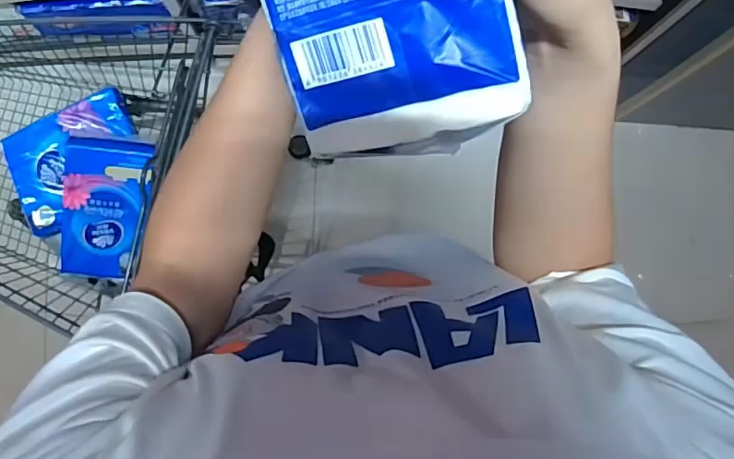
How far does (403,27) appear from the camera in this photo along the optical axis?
0.722 feet

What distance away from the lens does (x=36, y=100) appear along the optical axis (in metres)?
1.049

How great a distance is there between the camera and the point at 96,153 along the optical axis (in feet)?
2.841

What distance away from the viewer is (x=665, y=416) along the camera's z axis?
0.237m

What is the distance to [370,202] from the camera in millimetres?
1500

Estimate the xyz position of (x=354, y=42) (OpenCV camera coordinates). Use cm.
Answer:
(-0.4, -7.5, 22.3)

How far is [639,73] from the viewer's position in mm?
1500

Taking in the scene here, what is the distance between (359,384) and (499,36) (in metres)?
0.168

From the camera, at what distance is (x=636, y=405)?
245 mm

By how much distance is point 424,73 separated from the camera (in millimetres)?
227

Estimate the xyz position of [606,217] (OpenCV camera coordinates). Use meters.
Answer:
(0.165, -0.005, 0.368)

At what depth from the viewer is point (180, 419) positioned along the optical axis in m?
0.234

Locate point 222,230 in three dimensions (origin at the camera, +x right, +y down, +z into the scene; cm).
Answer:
(-10.4, 0.1, 40.1)
